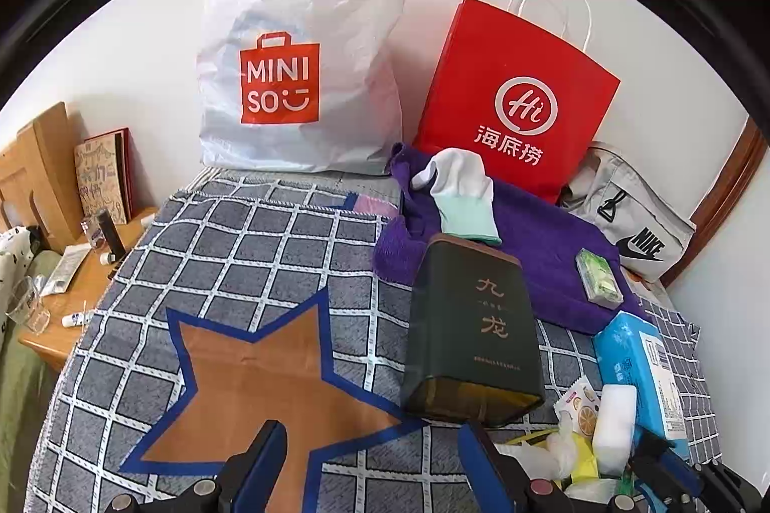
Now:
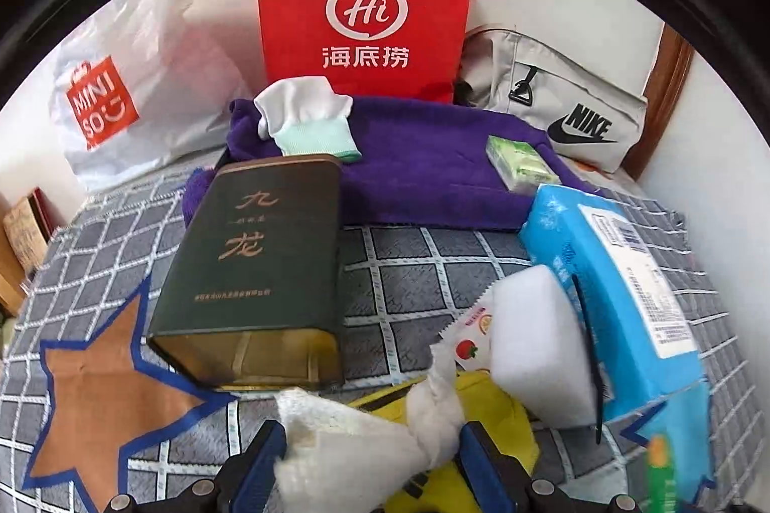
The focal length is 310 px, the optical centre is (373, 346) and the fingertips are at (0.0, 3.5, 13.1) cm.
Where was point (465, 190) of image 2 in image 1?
[576, 304]
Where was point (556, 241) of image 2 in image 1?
[620, 353]
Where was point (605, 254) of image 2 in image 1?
[648, 371]
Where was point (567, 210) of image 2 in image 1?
[633, 336]
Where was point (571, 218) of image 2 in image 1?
[634, 341]
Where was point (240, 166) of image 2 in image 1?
[459, 242]
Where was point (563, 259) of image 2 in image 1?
[621, 366]
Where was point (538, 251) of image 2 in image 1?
[605, 356]
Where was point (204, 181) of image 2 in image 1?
[403, 229]
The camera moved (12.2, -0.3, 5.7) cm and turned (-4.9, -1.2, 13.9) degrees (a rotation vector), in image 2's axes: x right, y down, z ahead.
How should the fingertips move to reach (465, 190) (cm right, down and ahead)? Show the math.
In image 1: (576, 304)
Lens distortion: too large to triangulate
Depth by eye ≈ 18.5 cm
Right of the camera ≈ 6.3 cm
Down from the camera ≈ -10.7 cm
Offset = (right, down, depth) - fingertips = (6.3, -10.7, 18.5) - (0.0, 3.5, 13.1) = (6.3, -14.2, 5.4) cm
Is that point where the fingertips would close? no
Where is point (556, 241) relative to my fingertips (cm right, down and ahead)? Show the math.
In image 1: (620, 353)
Lens distortion: too large to triangulate
Depth by eye ≈ 16.9 cm
Right of the camera ≈ 12.0 cm
Down from the camera ≈ -6.9 cm
Offset = (right, down, depth) - fingertips = (12.0, -6.9, 16.9) - (0.0, 3.5, 13.1) = (12.0, -10.4, 3.8) cm
Is that point where the fingertips would close? no
